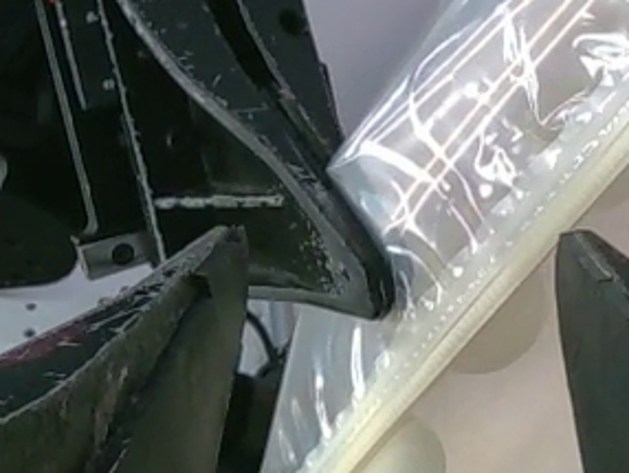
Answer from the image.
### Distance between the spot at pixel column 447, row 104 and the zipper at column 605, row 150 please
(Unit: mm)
36

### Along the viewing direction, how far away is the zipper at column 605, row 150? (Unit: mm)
131

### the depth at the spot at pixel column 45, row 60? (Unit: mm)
290

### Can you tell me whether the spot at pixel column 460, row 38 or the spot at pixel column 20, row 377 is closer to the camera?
spot at pixel column 20, row 377

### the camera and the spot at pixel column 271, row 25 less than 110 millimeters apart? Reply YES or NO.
NO

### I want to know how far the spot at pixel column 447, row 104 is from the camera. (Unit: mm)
158

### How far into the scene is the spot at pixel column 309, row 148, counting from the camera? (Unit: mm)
198

